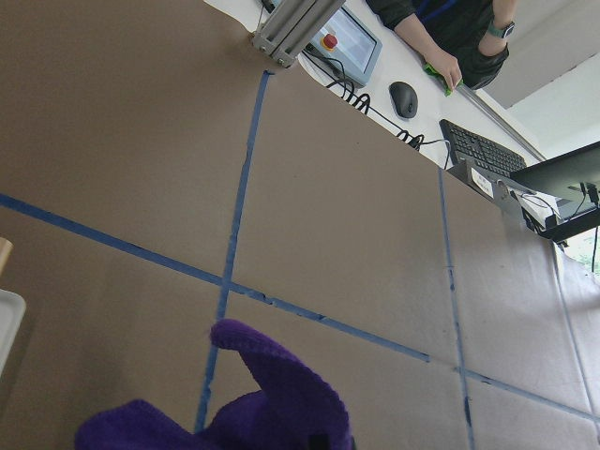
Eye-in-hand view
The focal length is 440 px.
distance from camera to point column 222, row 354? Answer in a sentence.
In this image, the depth of point column 222, row 354 is roughly 0.425 m.
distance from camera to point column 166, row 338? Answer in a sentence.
In this image, the depth of point column 166, row 338 is roughly 0.399 m.
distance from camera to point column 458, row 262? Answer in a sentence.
In this image, the depth of point column 458, row 262 is roughly 0.765 m.
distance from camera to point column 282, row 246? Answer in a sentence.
In this image, the depth of point column 282, row 246 is roughly 0.529 m.
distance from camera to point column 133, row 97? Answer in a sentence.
In this image, the depth of point column 133, row 97 is roughly 0.482 m.
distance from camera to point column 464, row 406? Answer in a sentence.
In this image, the depth of point column 464, row 406 is roughly 0.617 m.
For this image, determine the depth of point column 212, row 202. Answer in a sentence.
Along the camera's viewing axis, point column 212, row 202 is 0.492 m out.
